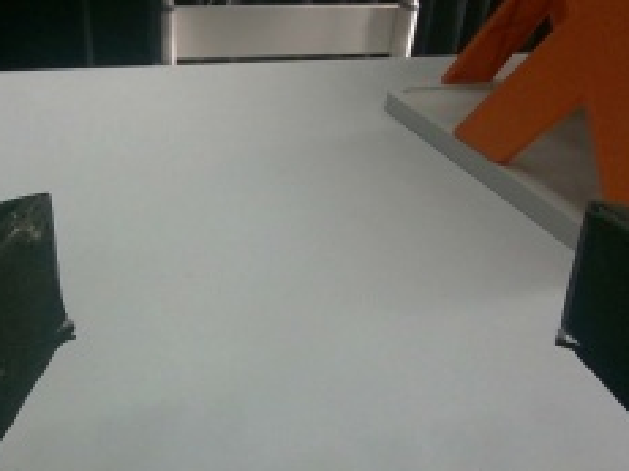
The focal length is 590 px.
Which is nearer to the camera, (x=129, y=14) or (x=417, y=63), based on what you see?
(x=417, y=63)

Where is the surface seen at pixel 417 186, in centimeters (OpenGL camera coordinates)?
(5.0, 2.4, -29.5)

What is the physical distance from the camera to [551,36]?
249 mm

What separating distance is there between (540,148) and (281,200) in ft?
0.469

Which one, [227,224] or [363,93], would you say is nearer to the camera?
[227,224]

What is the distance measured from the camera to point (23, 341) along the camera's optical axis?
8.4cm

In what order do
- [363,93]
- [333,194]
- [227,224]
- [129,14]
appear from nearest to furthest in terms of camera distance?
[227,224] → [333,194] → [363,93] → [129,14]

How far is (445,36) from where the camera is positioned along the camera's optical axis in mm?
2066

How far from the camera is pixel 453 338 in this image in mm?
202

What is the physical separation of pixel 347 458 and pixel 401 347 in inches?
1.93

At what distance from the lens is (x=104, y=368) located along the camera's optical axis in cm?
17.3

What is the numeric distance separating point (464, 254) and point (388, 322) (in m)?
0.059

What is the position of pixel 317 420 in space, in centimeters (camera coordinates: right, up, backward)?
(0.0, -5.1, -16.6)

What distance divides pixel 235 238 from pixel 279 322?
0.053 meters

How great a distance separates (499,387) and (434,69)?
13.33 inches

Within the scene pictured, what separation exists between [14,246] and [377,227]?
189 mm

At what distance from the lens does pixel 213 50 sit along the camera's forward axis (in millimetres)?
1594

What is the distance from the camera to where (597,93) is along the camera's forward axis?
23.4 cm

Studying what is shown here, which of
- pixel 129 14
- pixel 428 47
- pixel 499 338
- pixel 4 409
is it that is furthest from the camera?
pixel 428 47

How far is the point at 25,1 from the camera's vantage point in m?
1.395

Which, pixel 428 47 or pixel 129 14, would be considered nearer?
pixel 129 14

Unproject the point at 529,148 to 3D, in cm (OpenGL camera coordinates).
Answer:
(11.0, 4.6, -31.5)

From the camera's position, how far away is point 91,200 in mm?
252
